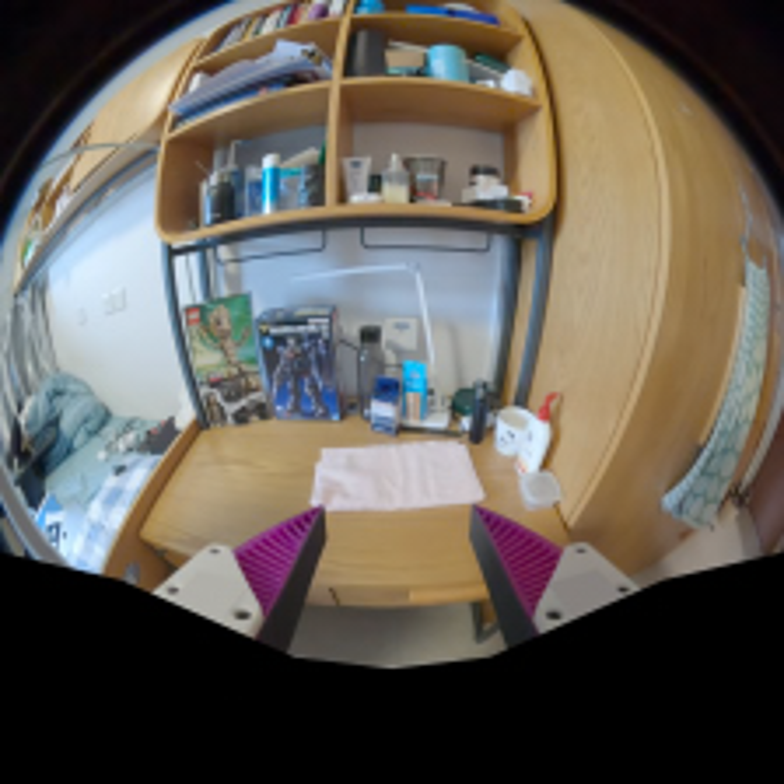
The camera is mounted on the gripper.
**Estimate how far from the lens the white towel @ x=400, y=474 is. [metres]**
about 0.656 metres

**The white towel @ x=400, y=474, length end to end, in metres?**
about 0.357 metres

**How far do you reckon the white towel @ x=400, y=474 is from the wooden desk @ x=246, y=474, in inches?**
about 14.3 inches

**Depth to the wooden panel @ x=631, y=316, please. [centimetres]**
about 33.1 centimetres

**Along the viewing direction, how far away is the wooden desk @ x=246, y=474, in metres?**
about 0.648 metres

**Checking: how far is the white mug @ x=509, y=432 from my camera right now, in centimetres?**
about 66.6 centimetres

